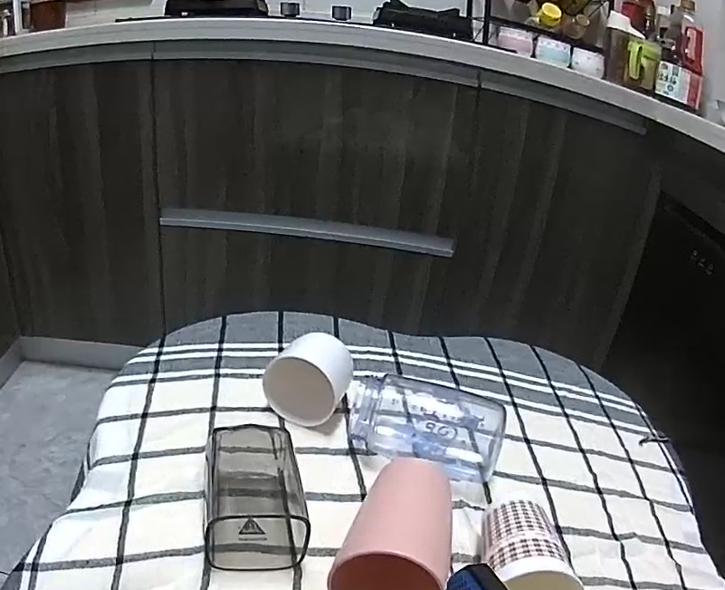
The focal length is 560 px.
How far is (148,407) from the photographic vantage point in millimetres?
464

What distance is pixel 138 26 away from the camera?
881 millimetres

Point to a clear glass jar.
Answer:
(432, 427)

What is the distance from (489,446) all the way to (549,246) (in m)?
0.783

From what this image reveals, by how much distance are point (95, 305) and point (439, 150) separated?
0.820 meters

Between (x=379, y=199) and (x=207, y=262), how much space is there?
0.377 metres

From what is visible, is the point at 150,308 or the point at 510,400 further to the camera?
the point at 150,308

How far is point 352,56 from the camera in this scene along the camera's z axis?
949mm

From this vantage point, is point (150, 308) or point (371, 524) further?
point (150, 308)

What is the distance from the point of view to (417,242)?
3.656 ft

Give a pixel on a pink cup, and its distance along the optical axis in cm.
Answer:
(391, 558), 31.3 cm

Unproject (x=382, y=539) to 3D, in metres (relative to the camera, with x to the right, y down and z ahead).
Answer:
(0.016, 0.137, 0.296)

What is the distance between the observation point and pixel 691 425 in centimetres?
82.8

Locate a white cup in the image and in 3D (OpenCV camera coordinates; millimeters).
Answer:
[307,391], at (-46, 81, 462)

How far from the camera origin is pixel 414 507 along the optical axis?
1.084 feet

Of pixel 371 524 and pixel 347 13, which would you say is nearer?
pixel 371 524

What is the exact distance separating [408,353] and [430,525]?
301 mm

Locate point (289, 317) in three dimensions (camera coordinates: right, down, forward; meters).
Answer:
(-0.085, 0.026, 0.642)

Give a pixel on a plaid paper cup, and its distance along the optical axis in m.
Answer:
(531, 558), 0.303 m

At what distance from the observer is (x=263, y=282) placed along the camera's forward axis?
1151 mm

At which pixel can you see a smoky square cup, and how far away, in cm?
[255,499], 38.5 cm

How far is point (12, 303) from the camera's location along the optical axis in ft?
3.742
